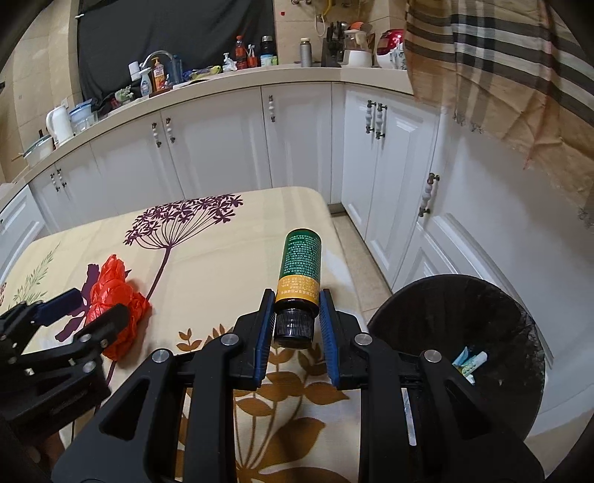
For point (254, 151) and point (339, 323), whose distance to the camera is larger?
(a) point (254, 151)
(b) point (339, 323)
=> a
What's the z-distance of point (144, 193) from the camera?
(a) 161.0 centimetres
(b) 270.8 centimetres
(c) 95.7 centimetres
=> c
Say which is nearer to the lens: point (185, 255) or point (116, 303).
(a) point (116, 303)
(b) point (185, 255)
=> a
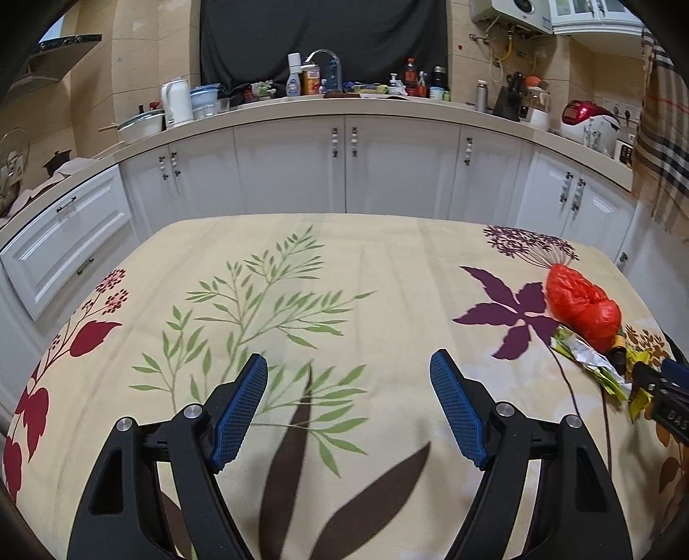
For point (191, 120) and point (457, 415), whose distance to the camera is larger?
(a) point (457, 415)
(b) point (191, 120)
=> b
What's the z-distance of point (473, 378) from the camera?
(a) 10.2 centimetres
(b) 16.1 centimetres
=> b
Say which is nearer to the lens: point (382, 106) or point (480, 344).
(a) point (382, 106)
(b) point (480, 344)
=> b
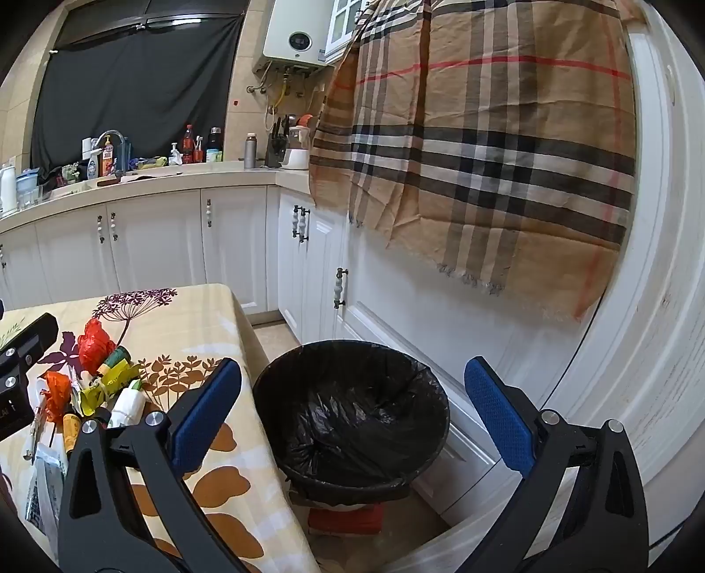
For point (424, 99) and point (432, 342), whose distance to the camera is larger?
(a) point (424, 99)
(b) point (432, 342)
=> b
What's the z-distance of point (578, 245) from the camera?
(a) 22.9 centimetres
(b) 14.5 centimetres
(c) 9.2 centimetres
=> a
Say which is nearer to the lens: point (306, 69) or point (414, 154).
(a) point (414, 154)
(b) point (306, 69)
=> a
